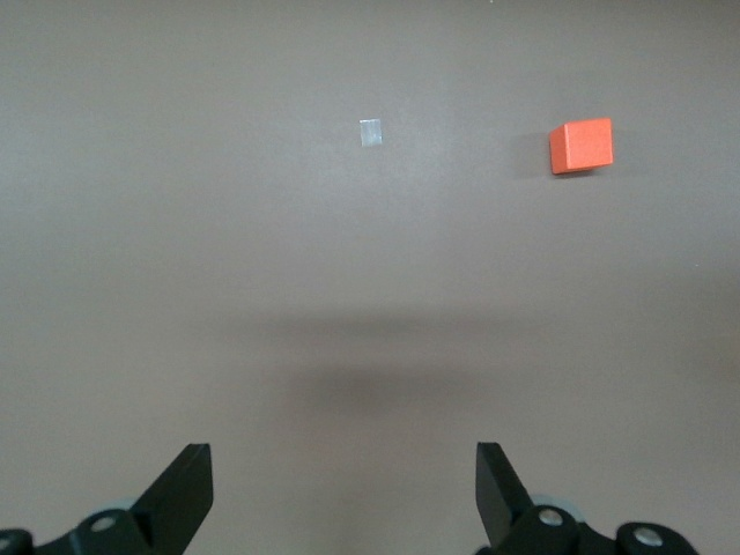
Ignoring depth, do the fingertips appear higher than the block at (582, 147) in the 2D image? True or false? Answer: false
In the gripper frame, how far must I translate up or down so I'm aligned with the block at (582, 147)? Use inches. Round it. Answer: up 7 inches
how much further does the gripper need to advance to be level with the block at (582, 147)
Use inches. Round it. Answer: 13 inches
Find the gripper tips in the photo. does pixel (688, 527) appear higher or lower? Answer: lower
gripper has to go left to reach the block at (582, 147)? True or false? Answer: false
